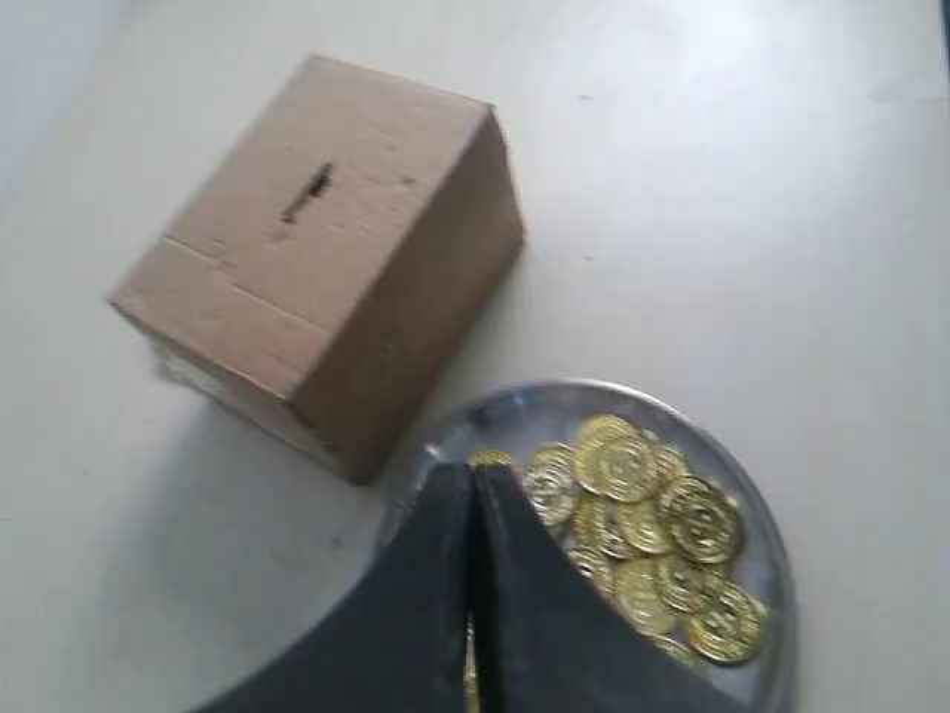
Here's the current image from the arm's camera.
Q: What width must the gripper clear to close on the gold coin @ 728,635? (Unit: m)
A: 0.032 m
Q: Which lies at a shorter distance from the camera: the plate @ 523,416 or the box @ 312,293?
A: the box
